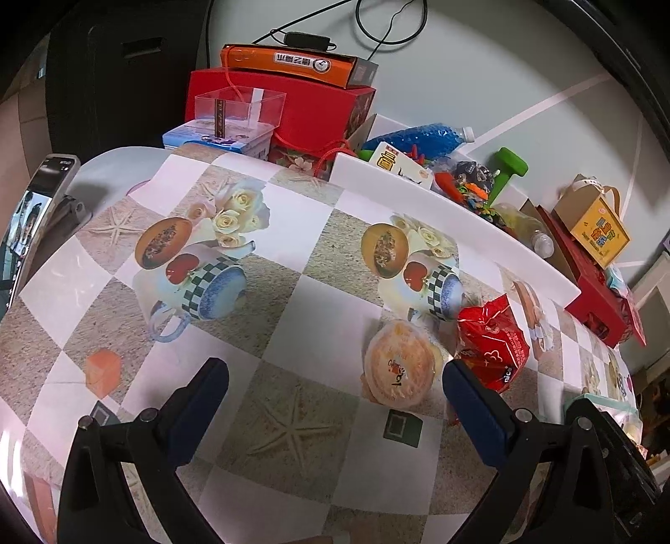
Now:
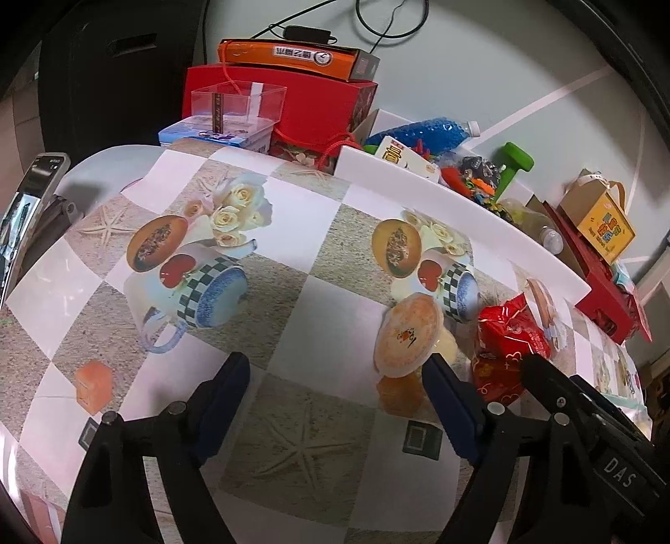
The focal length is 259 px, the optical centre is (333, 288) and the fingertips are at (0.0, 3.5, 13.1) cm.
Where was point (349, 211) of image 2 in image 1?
[340, 216]
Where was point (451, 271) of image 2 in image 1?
[436, 273]
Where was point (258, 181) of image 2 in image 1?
[257, 186]
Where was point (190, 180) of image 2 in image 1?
[194, 184]
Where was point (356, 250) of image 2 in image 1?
[346, 252]
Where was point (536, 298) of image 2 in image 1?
[522, 300]
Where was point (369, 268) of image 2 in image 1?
[358, 269]
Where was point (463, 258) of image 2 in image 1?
[449, 261]
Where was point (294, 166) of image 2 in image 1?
[291, 173]
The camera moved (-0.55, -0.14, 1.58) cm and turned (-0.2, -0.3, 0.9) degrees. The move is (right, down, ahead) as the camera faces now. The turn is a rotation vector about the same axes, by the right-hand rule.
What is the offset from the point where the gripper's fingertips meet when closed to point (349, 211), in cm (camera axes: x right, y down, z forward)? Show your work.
In image 1: (340, 216)
Lens distortion: small
Without the rotation = (340, 216) rotated by (0.2, 0.3, -0.9) degrees = (340, 215)
Parallax in x = 340 - 349 = -9 px, too small to triangulate
Estimated depth ≈ 18.8 cm
Right of the camera = (x - centre x) · depth / focal length = (349 - 333) · 18.8 / 259 = 1.2 cm
Down from the camera = (y - centre y) · depth / focal length = (211 - 288) · 18.8 / 259 = -5.6 cm
Offset = (right, down, depth) - fingertips = (1.2, -5.6, 18.8) - (0.0, 3.5, 13.1) = (1.2, -9.1, 5.7) cm
If I closed now, would that point be between the fingertips? no
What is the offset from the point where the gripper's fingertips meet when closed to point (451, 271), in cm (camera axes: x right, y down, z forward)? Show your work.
In image 1: (436, 273)
Lens distortion: too large to triangulate
Estimated depth ≈ 18.8 cm
Right of the camera ≈ 9.2 cm
Down from the camera ≈ -1.3 cm
Offset = (right, down, depth) - fingertips = (9.2, -1.3, 18.8) - (0.0, 3.5, 13.1) = (9.2, -4.8, 5.7) cm
If I closed now, would that point be between the fingertips? no
